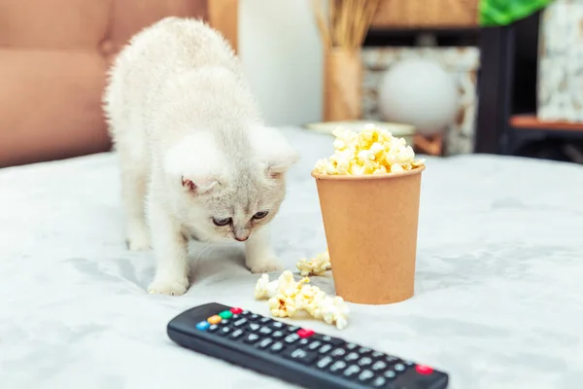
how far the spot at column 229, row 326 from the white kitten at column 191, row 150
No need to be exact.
189 mm.

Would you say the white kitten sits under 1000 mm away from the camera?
Yes.

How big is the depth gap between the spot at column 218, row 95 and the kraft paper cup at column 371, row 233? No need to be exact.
154 mm.

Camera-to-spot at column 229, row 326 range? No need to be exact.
683 mm.

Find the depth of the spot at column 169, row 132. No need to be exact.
876 mm.

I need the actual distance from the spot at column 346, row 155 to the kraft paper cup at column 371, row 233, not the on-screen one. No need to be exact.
64 mm.

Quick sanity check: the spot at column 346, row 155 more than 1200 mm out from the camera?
No.

